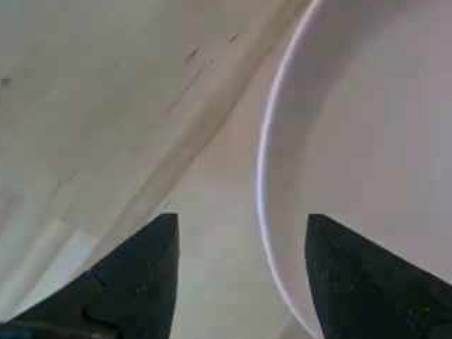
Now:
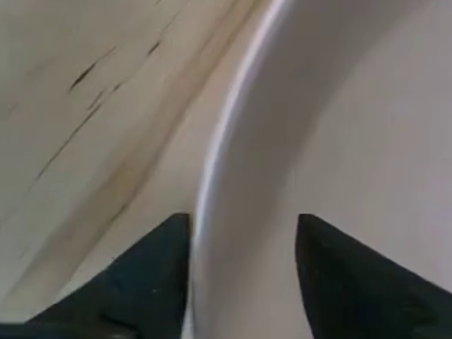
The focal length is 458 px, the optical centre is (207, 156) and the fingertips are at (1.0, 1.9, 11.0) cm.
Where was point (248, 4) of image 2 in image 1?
[292, 12]
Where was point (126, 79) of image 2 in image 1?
[217, 56]
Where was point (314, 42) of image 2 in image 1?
[333, 36]
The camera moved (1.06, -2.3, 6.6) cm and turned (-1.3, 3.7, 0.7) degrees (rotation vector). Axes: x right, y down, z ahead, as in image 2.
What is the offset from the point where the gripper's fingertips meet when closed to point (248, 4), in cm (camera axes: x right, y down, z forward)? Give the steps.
Same point in image 1: (292, 12)
Lens distortion: small, but the point shifts too little to triangulate reliably
Estimated depth ≈ 10.8 cm
Right of the camera = (x - centre x) * depth / focal length = (248 - 207) * 10.8 / 458 = 1.0 cm
Down from the camera = (y - centre y) * depth / focal length = (4 - 156) * 10.8 / 458 = -3.6 cm
From the fingertips = (right, down, depth) - fingertips = (1.0, -3.6, 10.8) - (1.0, 1.9, 11.0) = (0.0, -5.5, -0.2) cm
Would the fingertips close on that exact spot? no
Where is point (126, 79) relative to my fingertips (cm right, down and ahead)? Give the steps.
Same point in image 1: (217, 56)
Lens distortion: small
Corrected for the turn = (217, 56) rotated by (1.3, -3.7, -0.7) degrees = (186, 45)
Parallax in x = 186 - 126 = 60 px
Pixels from centre = 186 - 207 = -21 px
Depth = (focal length * move right - pixels from centre * move ahead) / parallax = (458 * 1.06 - (-21) * 6.6) / 60 = (485.48 - (-138.6)) / 60 = 624.08 / 60 = 10.4 cm
Right of the camera = (x - centre x) * depth / focal length = (126 - 207) * 10.4 / 458 = -1.8 cm
Down from the camera = (y - centre y) * depth / focal length = (79 - 156) * 10.4 / 458 = -1.7 cm
From the fingertips = (right, down, depth) - fingertips = (-1.8, -1.7, 10.4) - (1.0, 1.9, 11.0) = (-2.8, -3.6, -0.6) cm
Would the fingertips close on that exact spot? no
